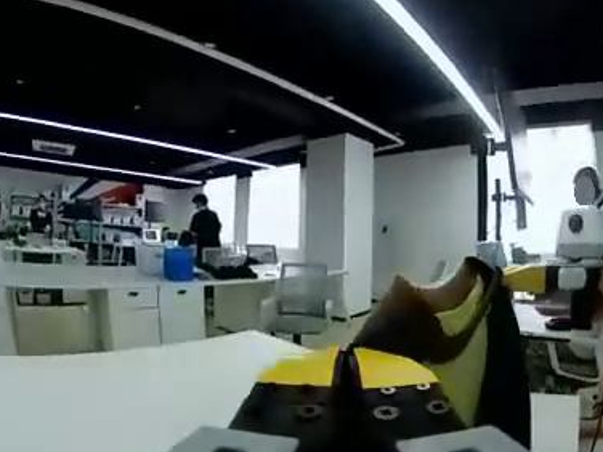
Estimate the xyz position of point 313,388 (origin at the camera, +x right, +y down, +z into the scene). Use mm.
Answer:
(2, 46, 88)

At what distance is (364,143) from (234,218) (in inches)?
108.12

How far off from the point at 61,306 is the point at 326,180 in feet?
13.747

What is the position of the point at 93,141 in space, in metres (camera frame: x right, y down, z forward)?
(-3.816, -1.432, 5.163)

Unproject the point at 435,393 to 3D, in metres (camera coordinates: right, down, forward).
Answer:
(0.036, 0.048, 0.082)

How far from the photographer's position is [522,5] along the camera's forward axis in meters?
1.868

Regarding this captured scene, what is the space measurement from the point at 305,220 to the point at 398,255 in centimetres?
155.8

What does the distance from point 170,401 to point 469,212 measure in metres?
4.834

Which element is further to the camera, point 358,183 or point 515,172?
point 358,183

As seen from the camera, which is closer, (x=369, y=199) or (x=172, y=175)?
(x=369, y=199)

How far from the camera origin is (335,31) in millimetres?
2588

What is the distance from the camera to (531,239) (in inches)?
147.40

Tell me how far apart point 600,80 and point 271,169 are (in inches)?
216.96

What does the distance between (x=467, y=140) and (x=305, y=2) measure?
12.149 feet

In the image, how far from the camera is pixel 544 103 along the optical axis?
313.1 cm

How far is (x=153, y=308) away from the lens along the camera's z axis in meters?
2.270

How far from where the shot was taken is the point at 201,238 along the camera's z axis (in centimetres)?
476.7

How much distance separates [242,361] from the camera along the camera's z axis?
3.280ft

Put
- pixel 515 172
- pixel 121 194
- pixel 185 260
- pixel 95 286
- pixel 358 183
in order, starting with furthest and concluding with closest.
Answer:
pixel 121 194, pixel 358 183, pixel 185 260, pixel 95 286, pixel 515 172

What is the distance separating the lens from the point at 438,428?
0.067 meters

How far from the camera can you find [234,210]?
20.415 ft

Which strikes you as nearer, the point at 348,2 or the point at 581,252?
the point at 581,252

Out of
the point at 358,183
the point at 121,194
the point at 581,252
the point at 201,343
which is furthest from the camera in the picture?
the point at 121,194
